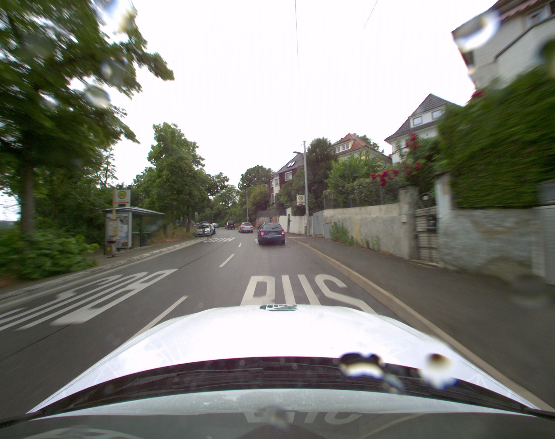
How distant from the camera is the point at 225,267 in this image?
7.46 metres

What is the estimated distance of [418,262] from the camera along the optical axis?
688 centimetres

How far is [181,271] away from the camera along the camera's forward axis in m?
7.03

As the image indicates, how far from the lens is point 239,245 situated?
1470cm

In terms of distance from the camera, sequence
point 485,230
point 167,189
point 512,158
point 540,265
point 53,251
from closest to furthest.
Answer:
point 540,265 < point 512,158 < point 485,230 < point 53,251 < point 167,189

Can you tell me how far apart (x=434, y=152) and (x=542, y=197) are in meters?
3.57

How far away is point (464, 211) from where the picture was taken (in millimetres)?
5403

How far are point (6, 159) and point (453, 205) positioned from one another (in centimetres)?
1202

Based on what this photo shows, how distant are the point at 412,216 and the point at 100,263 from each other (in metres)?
11.7

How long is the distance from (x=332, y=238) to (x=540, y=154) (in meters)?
11.3

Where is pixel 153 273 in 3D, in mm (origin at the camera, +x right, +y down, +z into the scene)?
(-3862, 1639, 7054)

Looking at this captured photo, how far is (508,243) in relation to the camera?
4.37 metres

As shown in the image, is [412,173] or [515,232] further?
[412,173]

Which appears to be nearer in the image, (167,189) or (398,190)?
(398,190)

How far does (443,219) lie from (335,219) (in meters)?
8.86

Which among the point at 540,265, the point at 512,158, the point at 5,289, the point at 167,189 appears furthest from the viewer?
the point at 167,189

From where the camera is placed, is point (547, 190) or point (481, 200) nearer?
point (547, 190)

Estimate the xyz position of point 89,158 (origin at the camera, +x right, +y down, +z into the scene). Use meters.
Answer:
(-7.50, -2.38, 8.97)

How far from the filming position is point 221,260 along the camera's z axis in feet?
29.8

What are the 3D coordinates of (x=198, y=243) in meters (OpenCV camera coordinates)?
(-6.19, 1.82, 17.70)

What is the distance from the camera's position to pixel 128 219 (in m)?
13.0

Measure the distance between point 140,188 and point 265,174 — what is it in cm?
3752

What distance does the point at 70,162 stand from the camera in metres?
8.53
